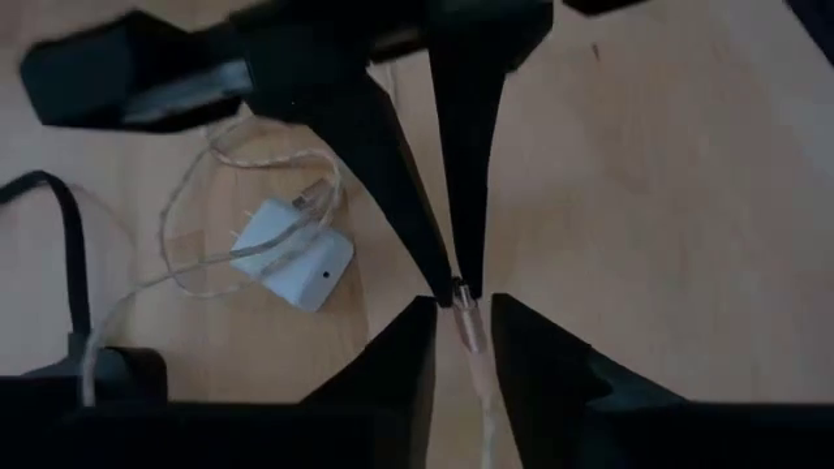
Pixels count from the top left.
Operator: After going 11cm forward, am I still short of the white charger at (302, 282)?
Robot: No.
Operator: Do I correct left or right to get aligned with the white charger at (302, 282)?
Robot: Left.
